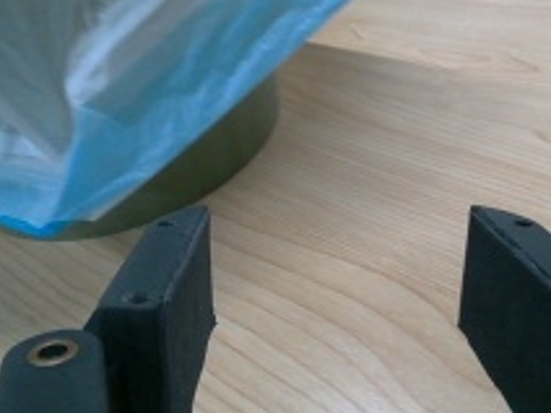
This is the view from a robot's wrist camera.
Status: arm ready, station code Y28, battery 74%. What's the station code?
The station code is Y28.
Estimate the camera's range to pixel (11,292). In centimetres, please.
22.1 centimeters
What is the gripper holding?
The gripper isn't holding anything; there is only empty space between its fingers.
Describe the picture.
Two dark gripper fingers are open above a light wood-grain surface, near a round olive-green container with translucent blue plastic over it.
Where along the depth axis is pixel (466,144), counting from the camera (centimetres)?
23.6 centimeters
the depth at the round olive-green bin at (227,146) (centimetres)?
23.9 centimeters
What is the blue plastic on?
The blue plastic is draped over a round olive-green container.
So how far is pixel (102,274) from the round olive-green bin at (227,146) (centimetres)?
7.2 centimeters
